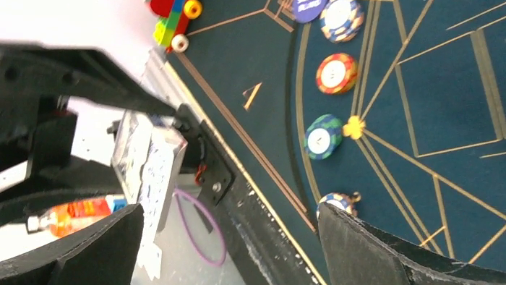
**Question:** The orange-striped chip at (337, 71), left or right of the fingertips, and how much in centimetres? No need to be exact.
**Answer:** right: 11

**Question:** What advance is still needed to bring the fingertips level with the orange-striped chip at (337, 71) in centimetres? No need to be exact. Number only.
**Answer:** 21

